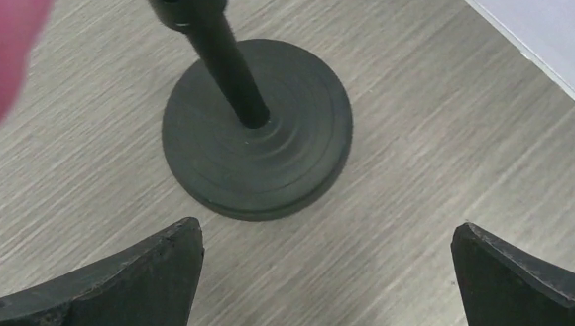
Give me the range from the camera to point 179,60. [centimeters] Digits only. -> 28.8
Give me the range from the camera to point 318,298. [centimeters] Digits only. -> 23.4
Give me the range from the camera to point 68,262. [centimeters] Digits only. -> 25.3
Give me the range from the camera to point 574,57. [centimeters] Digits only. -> 26.0
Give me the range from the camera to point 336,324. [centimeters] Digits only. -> 22.9
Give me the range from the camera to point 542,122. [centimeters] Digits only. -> 25.4
